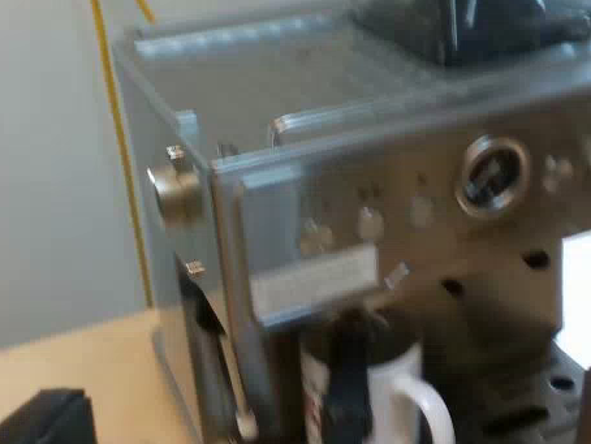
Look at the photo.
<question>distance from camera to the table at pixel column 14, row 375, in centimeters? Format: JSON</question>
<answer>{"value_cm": 74.0}</answer>
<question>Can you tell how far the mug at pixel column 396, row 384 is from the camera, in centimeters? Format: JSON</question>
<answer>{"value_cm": 48.7}</answer>
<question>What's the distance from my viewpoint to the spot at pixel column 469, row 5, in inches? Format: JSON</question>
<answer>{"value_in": 17.4}</answer>
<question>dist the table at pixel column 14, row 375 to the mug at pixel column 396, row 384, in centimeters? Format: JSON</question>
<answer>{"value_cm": 41.3}</answer>
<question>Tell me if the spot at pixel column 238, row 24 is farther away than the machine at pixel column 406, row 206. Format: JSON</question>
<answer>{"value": true}</answer>
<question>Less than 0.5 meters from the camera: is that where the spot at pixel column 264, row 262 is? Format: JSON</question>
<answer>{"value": true}</answer>
